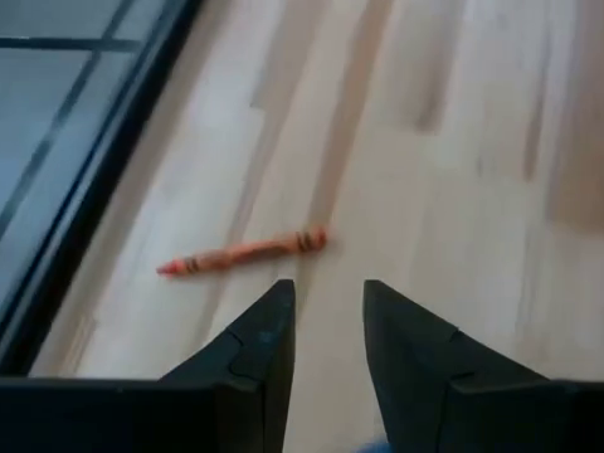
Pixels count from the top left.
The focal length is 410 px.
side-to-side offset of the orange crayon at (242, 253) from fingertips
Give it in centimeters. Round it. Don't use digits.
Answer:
left: four centimetres
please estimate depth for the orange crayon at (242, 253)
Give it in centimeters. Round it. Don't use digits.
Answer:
twenty-one centimetres
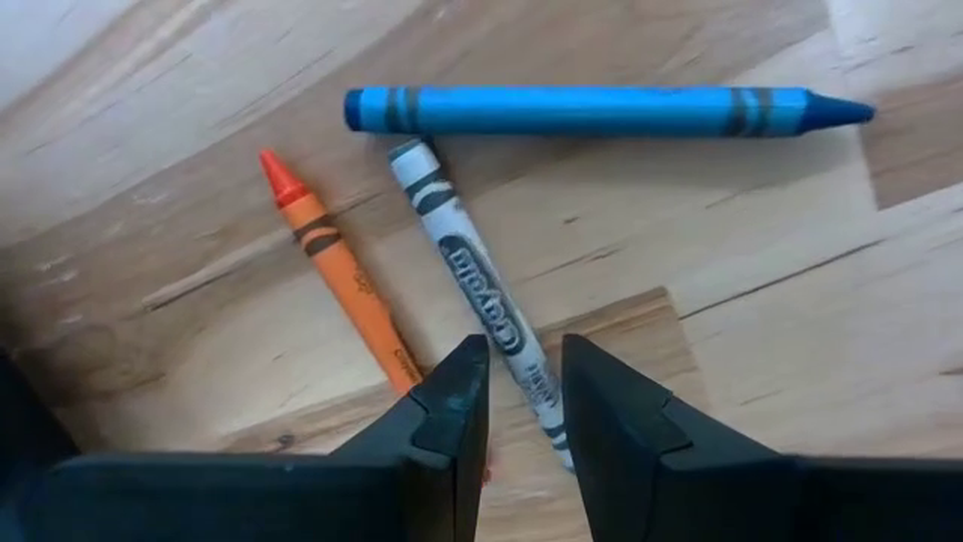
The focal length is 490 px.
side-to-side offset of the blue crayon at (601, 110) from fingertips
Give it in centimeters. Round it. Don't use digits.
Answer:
right: one centimetre
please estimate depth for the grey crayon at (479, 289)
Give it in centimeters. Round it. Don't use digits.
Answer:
ten centimetres
